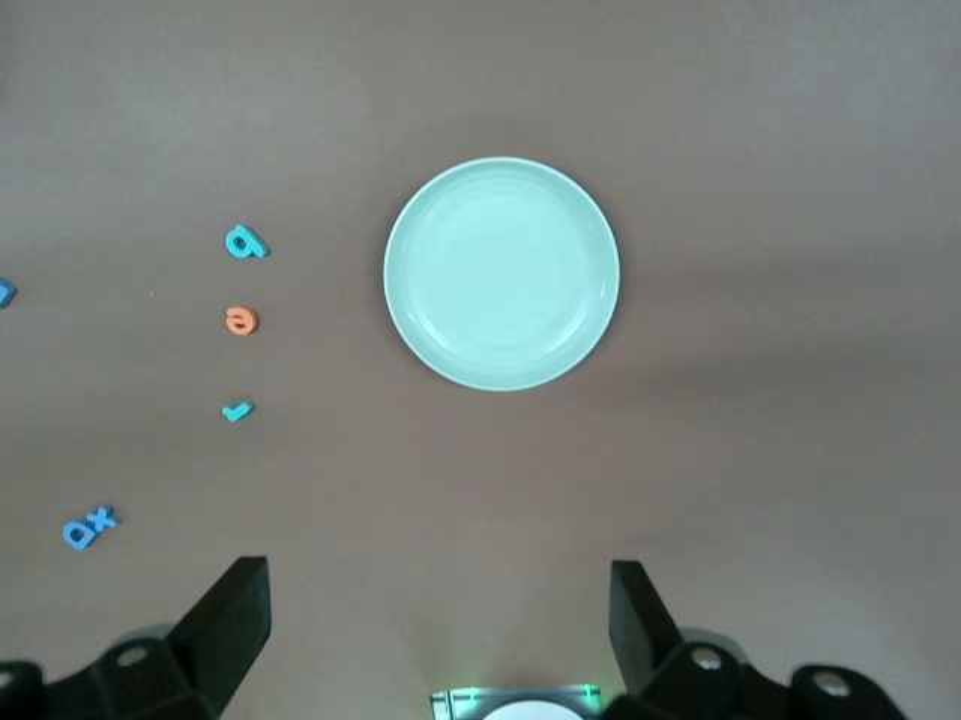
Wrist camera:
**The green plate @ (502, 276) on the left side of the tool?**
no

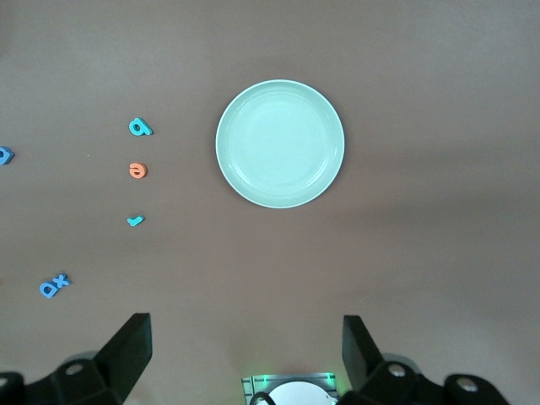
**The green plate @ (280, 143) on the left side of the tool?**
no

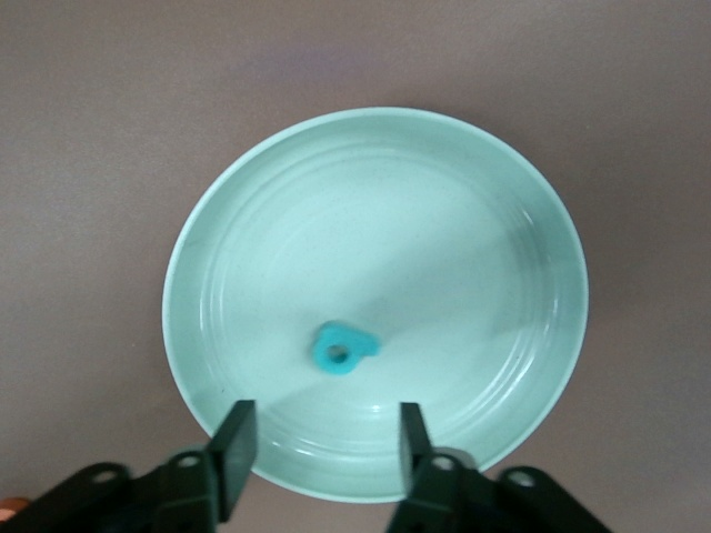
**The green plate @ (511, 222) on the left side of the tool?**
no

